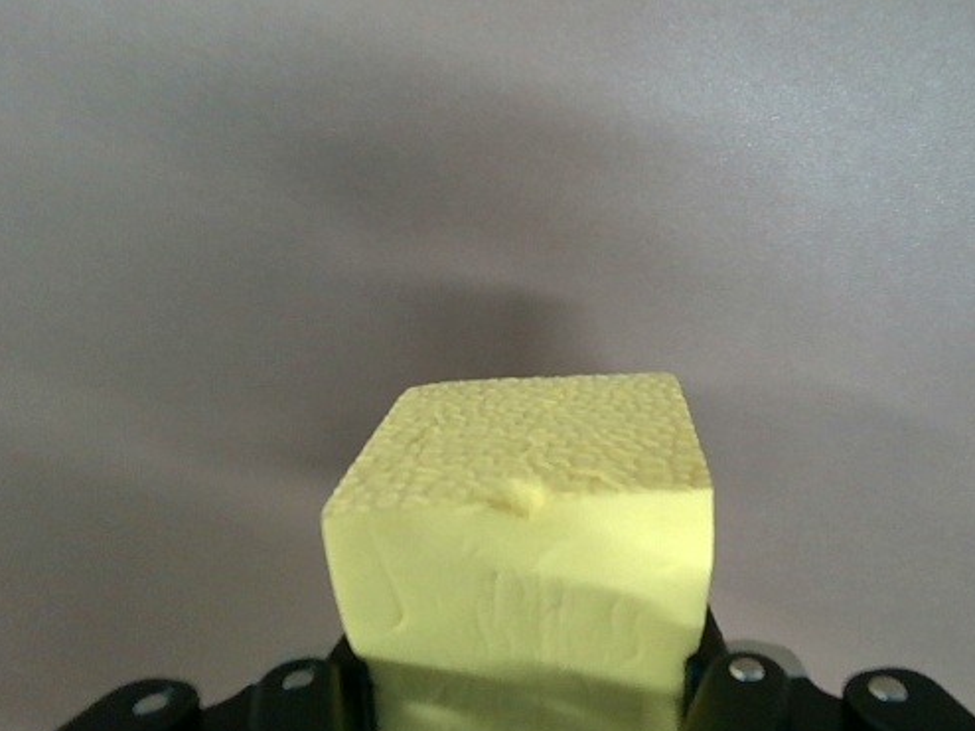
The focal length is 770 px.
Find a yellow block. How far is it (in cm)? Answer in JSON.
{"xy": [520, 522], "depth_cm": 10.9}
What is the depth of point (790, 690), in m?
0.109
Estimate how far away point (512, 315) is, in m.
0.245
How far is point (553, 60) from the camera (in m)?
0.225
